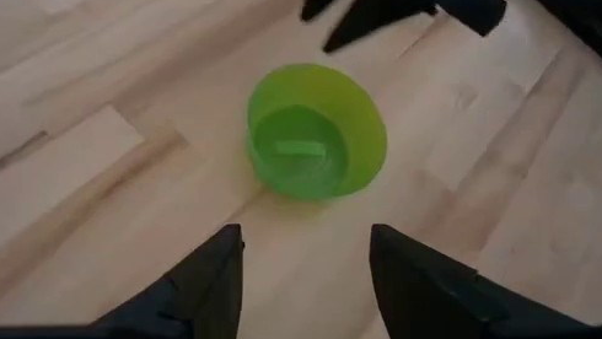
Moving forward 0.5 m along where it's aimed, does the hand stay short of the small green bowl at pixel column 317, row 132? no
What's the sideways correction so the jaws line up with the small green bowl at pixel column 317, row 132? Give it in m. right: 0.027
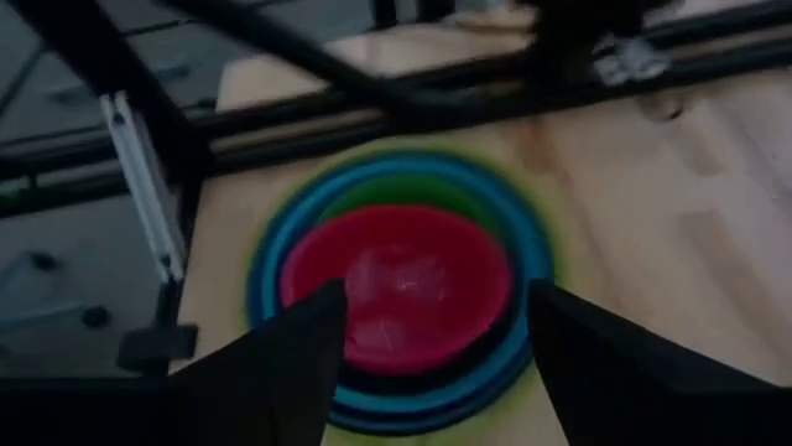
Moving forward 0.18 m along where it's aimed, does the hand stay short of the magenta-red bowl at pixel column 396, row 291? no
What's the sideways correction so the jaws line up with the magenta-red bowl at pixel column 396, row 291? Give it in m. left: 0.011
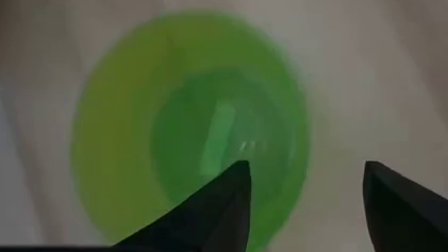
Moving forward 0.037 m along where it's aimed, does the hand stay short of the small green bowl at pixel column 193, row 133? yes
What's the sideways correction so the jaws line up with the small green bowl at pixel column 193, row 133? Give it in m. left: 0.057
